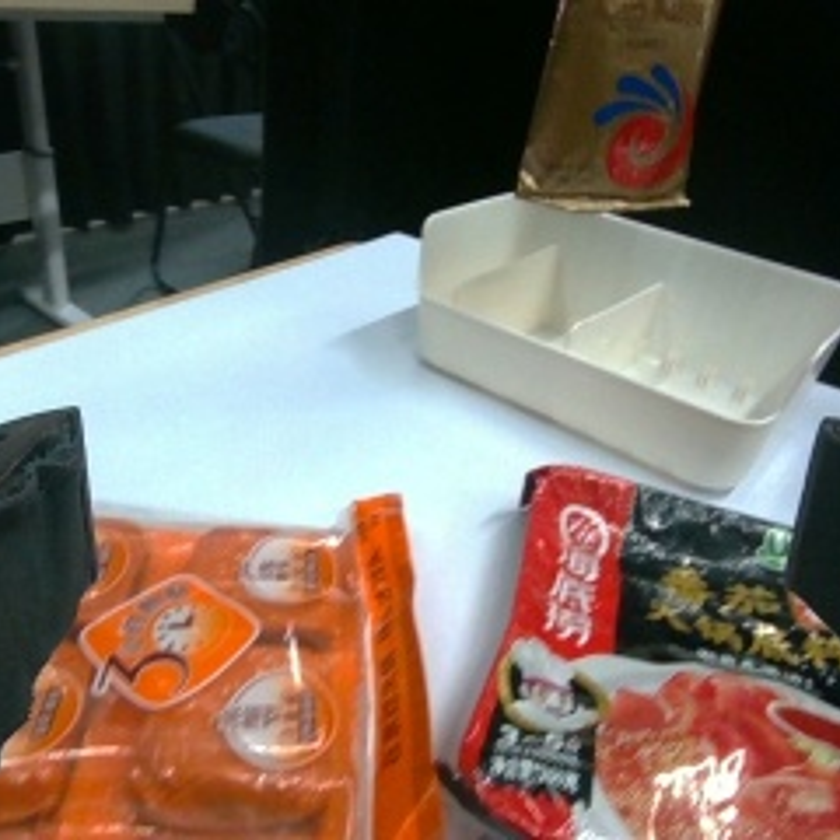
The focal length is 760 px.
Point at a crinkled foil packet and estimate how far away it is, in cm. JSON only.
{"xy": [603, 162], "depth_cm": 42.4}
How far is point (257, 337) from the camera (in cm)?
51.3
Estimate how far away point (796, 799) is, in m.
0.214
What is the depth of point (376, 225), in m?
1.586
